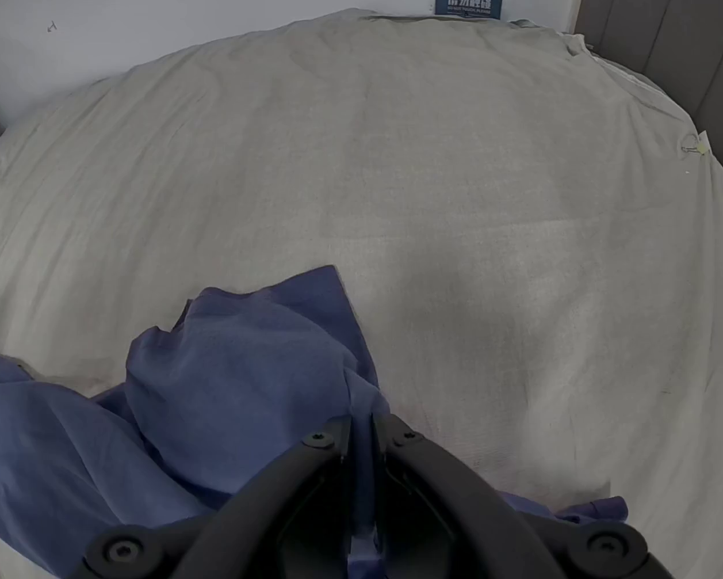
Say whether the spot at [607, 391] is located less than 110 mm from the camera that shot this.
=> nope
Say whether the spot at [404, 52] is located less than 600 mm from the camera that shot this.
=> yep
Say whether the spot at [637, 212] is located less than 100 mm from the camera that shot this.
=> nope
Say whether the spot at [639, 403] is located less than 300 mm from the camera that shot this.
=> yep
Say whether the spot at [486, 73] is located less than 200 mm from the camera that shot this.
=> nope
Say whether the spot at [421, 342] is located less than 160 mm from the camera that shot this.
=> nope
